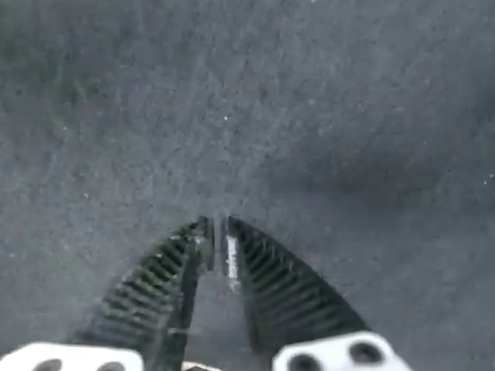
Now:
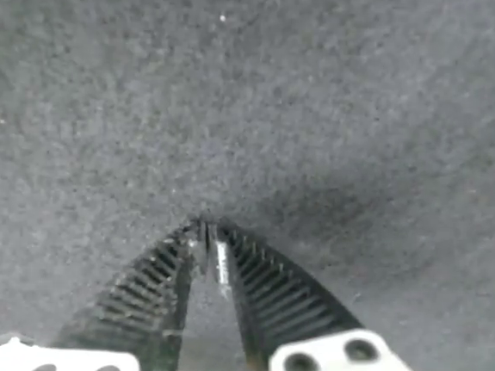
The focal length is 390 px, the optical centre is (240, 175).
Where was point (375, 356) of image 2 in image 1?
on the gripper
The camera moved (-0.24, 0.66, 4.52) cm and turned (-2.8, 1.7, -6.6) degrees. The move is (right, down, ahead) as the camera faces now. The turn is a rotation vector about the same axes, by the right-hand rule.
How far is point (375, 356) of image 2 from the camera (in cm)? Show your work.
In image 1: it moves with the camera, so can't triangulate
Estimated depth ≈ 7.7 cm
